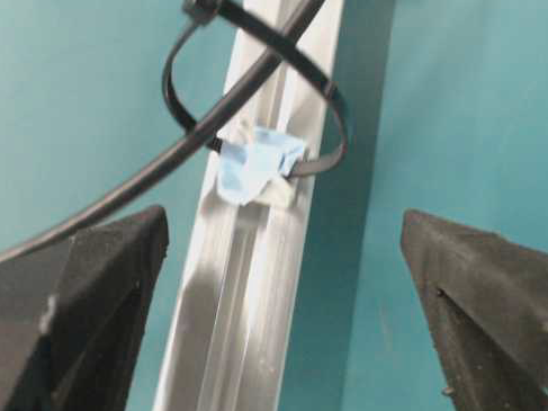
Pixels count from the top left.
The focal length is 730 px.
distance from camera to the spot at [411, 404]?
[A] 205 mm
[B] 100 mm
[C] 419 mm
[A]
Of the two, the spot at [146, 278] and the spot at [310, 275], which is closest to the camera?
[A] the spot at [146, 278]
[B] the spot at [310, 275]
[A]
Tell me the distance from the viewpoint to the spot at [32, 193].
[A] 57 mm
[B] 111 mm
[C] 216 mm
[C]
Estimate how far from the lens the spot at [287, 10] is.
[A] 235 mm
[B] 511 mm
[A]
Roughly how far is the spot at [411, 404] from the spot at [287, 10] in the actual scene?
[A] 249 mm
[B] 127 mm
[B]
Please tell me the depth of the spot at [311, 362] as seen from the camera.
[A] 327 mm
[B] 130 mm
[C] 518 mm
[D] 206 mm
[D]
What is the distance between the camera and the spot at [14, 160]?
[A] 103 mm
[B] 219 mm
[B]
